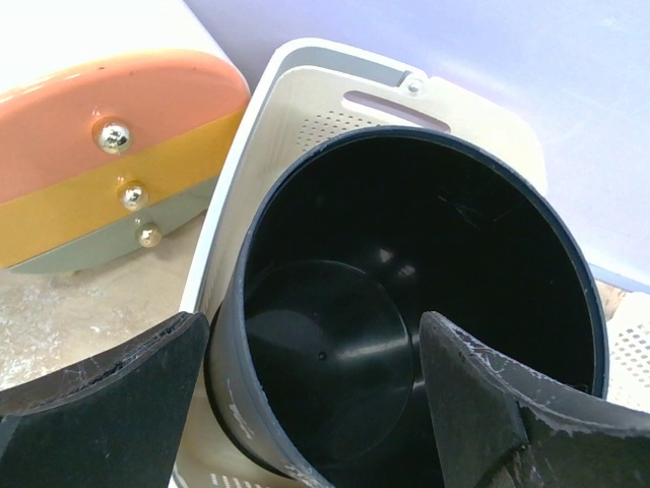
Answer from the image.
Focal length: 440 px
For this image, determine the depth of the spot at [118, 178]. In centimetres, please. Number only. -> 32.2
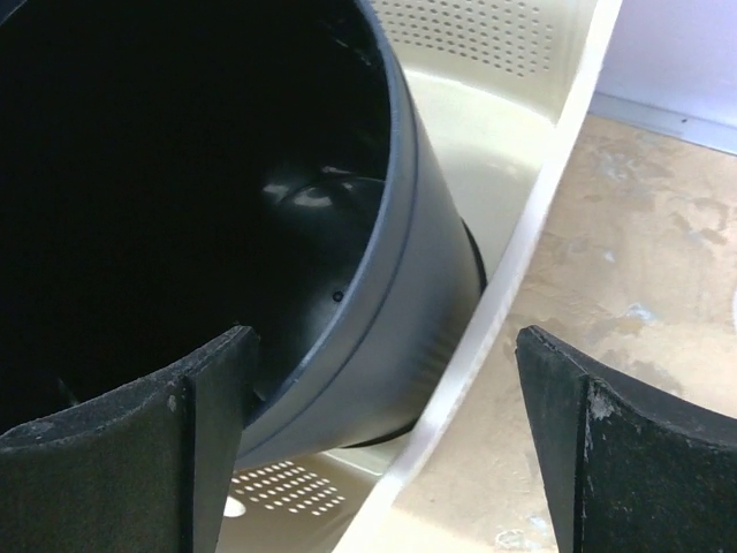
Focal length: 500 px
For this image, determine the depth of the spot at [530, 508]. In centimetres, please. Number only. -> 34.7
